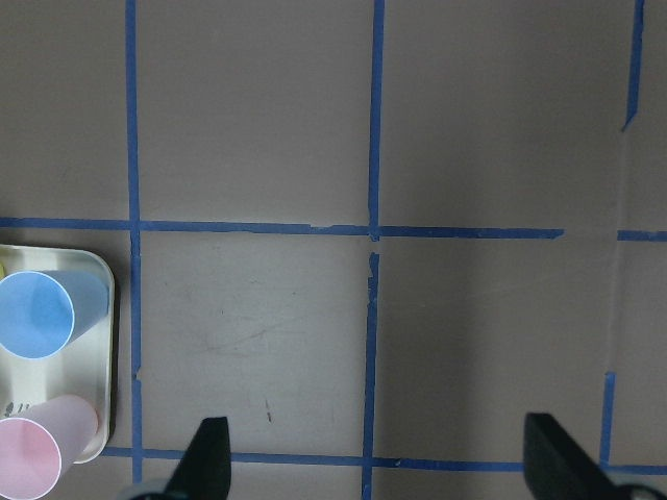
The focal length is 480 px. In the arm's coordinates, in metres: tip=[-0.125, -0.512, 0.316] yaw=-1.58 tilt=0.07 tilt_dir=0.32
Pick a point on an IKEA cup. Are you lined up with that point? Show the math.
IKEA cup: pixel (49, 307)
Spot straight below the gripper: (359, 294)
Offset right in the image ≈ -0.302 m
Offset up in the image ≈ -0.007 m
Image right, in the arm's axes = (cos(yaw), sin(yaw)) = (cos(-1.58), sin(-1.58)) = (-0.009, -1.000)
Image up, in the arm's axes = (-sin(yaw), cos(yaw)) = (1.000, -0.009)
Move = offset right * image right + offset up * image up = -0.302 * (-0.009, -1.000) + (-0.007) * (1.000, -0.009) = (-0.004, 0.302) m
Goal = tip + move = (-0.125, -0.512) + (-0.004, 0.302) = (-0.129, -0.210) m
Length of the move = sqrt((-0.004)^2 + 0.302^2) = 0.302 m
Lined up (within 0.02 m)? 0.302 >= 0.02, so no
